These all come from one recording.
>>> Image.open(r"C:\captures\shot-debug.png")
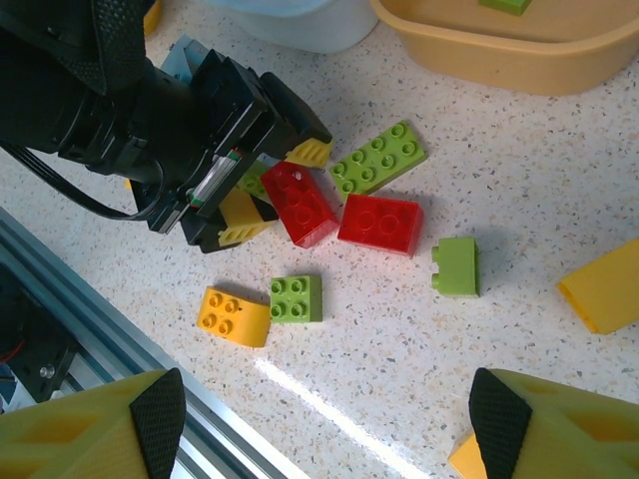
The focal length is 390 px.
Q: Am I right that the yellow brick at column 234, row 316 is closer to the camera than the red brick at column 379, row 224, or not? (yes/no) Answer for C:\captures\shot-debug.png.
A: no
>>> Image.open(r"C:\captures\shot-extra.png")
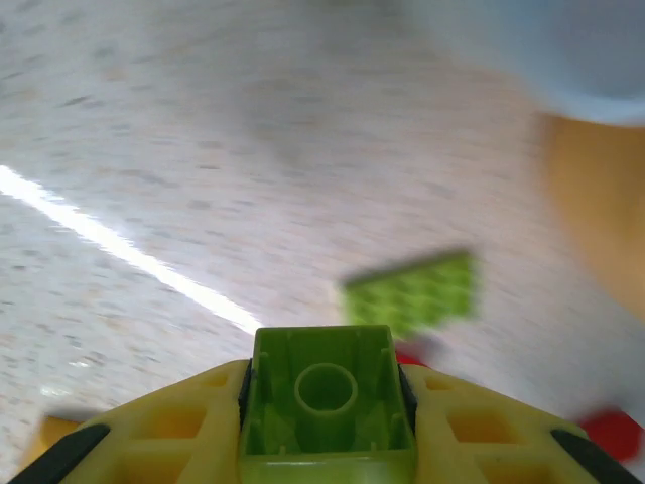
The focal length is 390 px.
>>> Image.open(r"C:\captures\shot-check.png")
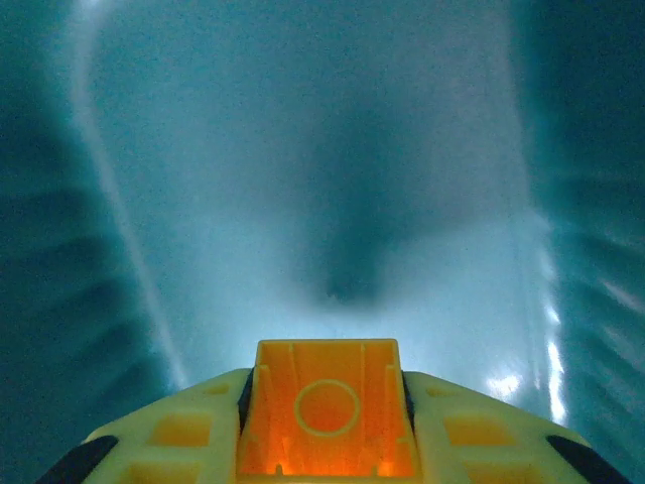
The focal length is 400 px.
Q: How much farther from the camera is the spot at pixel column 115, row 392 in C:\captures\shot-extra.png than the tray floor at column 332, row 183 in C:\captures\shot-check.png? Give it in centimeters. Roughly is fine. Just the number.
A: 5
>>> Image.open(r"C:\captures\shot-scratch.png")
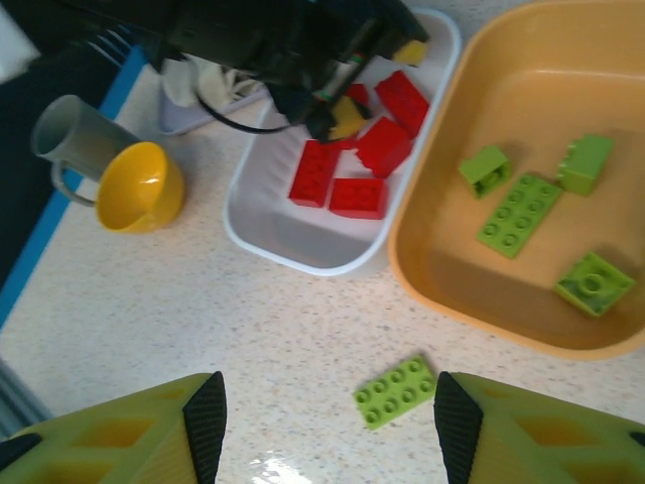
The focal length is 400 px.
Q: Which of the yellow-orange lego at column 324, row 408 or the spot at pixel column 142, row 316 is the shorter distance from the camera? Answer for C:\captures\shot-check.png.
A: yellow-orange lego at column 324, row 408
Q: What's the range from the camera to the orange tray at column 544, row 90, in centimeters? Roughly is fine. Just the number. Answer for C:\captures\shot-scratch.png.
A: 33
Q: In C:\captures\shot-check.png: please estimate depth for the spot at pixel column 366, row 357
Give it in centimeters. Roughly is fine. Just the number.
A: 8
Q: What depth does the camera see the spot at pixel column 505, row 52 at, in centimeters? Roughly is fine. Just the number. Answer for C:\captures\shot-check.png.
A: 10
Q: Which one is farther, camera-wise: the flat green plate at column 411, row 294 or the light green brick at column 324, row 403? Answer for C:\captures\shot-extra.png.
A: flat green plate
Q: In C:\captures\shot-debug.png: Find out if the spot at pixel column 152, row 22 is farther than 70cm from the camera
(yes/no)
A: no
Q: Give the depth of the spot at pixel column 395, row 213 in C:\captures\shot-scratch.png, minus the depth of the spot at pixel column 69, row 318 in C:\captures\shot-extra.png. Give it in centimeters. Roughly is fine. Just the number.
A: 14
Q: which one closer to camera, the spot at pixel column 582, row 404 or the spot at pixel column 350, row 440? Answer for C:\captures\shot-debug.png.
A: spot at pixel column 582, row 404
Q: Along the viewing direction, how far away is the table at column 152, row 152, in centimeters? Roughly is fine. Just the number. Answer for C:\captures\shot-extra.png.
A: 13
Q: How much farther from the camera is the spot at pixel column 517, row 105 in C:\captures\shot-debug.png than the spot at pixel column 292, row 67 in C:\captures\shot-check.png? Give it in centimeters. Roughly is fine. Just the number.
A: 13
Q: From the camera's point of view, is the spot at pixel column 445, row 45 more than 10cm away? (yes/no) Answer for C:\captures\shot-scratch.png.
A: yes
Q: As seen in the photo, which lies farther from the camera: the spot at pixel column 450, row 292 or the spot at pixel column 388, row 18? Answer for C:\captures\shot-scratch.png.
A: spot at pixel column 450, row 292
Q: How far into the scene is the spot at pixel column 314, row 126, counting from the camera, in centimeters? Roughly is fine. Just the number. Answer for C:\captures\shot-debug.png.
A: 22
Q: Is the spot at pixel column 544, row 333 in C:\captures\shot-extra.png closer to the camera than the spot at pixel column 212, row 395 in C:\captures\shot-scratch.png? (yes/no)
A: no
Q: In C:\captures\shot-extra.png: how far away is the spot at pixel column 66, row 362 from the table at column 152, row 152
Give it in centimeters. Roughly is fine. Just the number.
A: 9
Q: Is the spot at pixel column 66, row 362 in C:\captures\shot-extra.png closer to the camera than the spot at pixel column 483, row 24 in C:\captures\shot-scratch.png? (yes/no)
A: yes
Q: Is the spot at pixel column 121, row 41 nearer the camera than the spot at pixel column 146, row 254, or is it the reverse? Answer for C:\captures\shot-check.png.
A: spot at pixel column 121, row 41
